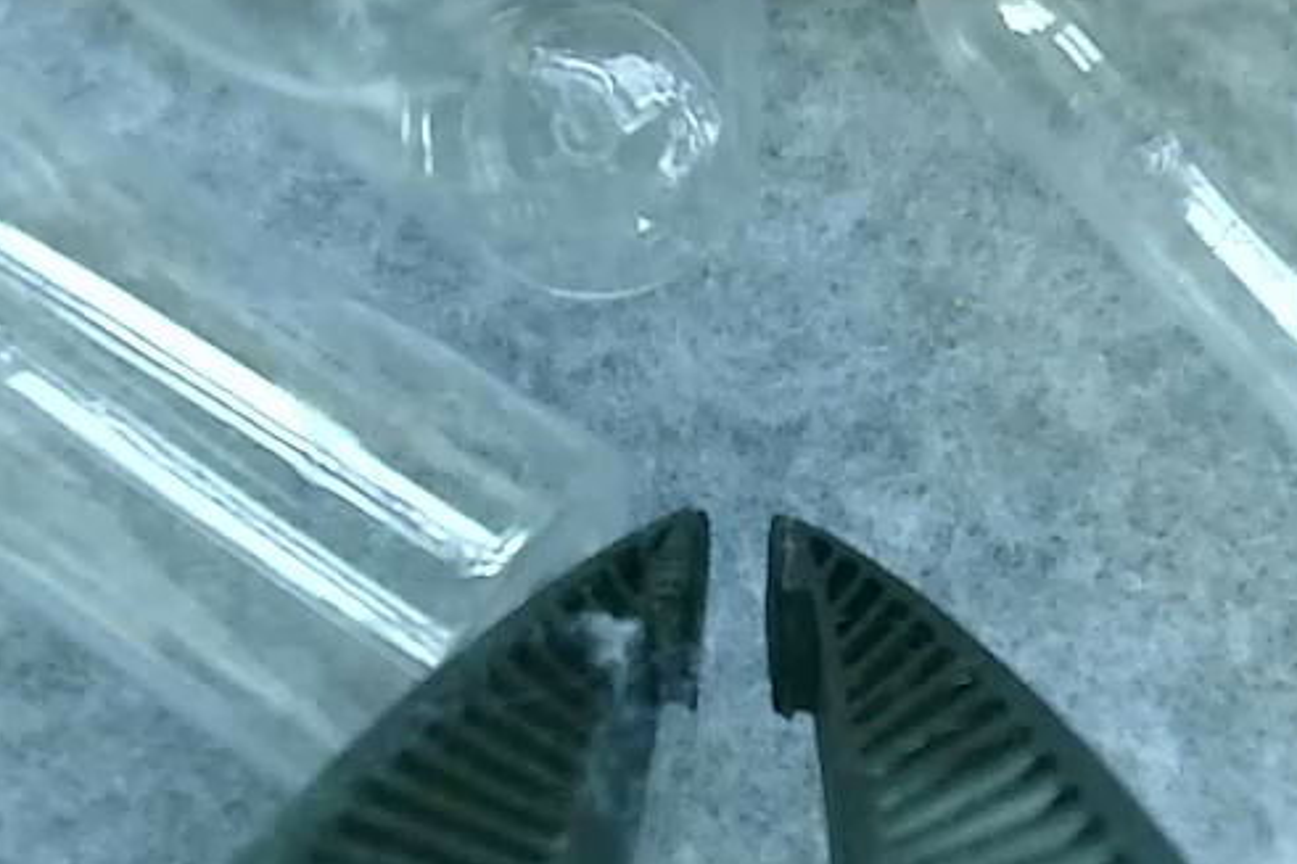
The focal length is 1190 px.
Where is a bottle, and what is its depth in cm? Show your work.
Location: (268, 498)
Endpoints: (72, 627), (274, 301)
Span in the image = √((274 - 72)² + (627 - 301)²) = 384 px
Actual span ≈ 4.3 cm
Distance = focal length × actual span / span in the image = 1190 × 4.3 / 384 = 13.3 cm
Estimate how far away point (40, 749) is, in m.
0.14
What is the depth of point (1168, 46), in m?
0.14
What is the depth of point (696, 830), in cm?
13.2
